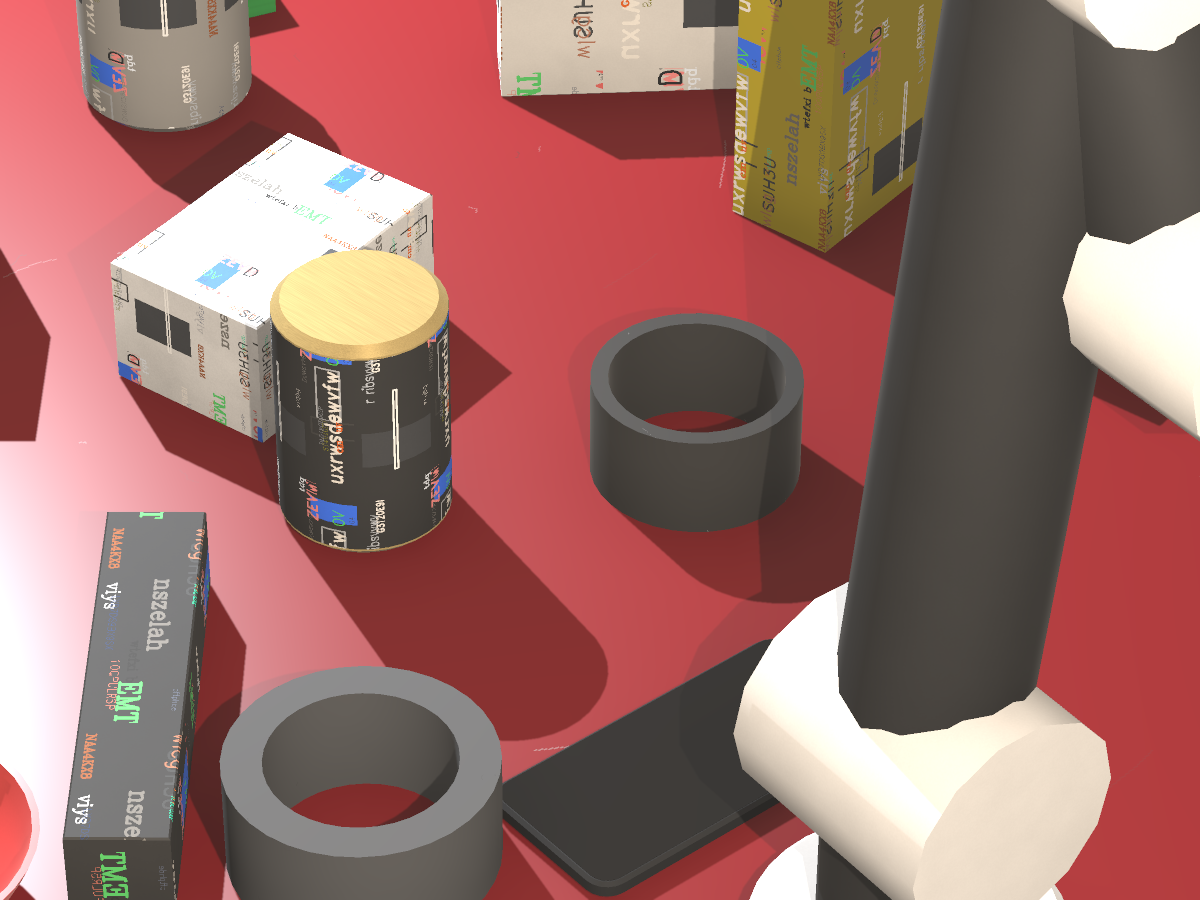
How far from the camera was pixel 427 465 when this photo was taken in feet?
6.066

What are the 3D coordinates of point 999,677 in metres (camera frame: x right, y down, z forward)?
(0.139, 0.079, 1.537)

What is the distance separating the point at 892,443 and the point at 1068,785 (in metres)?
0.157

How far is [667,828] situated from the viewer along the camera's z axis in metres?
1.725

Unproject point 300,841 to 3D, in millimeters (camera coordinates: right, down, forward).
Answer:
(-112, 147, 1661)

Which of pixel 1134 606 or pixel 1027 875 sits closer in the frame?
pixel 1027 875

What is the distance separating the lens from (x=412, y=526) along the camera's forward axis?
73.30 inches

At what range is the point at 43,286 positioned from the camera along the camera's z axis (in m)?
2.013

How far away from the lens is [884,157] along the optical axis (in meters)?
2.046

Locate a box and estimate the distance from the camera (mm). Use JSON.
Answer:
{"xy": [138, 709], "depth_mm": 1730}

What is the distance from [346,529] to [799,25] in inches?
12.55

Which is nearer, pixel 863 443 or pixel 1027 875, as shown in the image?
pixel 1027 875

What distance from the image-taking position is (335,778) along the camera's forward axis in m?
1.751

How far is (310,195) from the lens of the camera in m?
1.962

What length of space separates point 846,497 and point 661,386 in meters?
0.099

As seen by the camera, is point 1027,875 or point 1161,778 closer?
point 1027,875

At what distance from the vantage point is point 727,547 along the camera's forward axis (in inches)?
73.69
